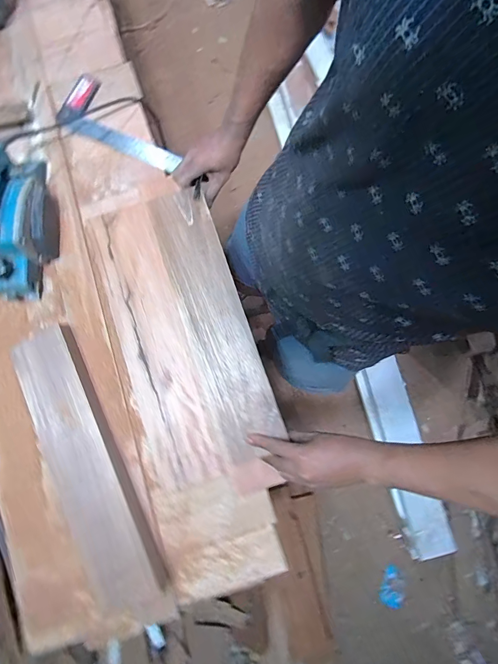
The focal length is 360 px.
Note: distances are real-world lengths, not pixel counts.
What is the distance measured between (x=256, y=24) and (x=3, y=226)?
47.7cm

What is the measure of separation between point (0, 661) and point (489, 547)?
1.69m

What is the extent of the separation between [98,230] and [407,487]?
2.035 ft

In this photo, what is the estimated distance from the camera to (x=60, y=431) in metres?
0.59

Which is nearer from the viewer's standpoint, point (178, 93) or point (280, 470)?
point (280, 470)

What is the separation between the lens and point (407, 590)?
1.34 meters

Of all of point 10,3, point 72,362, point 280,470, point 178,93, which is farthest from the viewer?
point 178,93

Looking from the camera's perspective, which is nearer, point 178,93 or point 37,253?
point 37,253

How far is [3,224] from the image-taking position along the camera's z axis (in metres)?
0.54

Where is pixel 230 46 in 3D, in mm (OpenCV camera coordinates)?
(-101, -1402, 1666)

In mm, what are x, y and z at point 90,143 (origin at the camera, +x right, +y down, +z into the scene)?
(-329, -389, 681)

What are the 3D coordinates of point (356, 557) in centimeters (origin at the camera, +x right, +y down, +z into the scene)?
(35.9, 77.4, 134.8)

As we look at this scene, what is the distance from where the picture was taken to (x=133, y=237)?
2.045ft

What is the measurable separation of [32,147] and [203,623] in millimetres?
1438

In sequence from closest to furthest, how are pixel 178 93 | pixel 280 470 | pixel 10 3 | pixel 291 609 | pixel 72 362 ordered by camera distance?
pixel 280 470
pixel 72 362
pixel 10 3
pixel 291 609
pixel 178 93

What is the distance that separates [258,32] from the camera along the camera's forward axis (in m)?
0.42

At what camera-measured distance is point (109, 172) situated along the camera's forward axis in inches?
26.45

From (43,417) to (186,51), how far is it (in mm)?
1834

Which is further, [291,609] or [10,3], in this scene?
[291,609]

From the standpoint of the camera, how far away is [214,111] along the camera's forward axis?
60.20 inches

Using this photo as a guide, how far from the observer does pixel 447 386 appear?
1513 mm

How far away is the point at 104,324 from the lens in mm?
640

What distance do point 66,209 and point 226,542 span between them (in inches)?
26.55
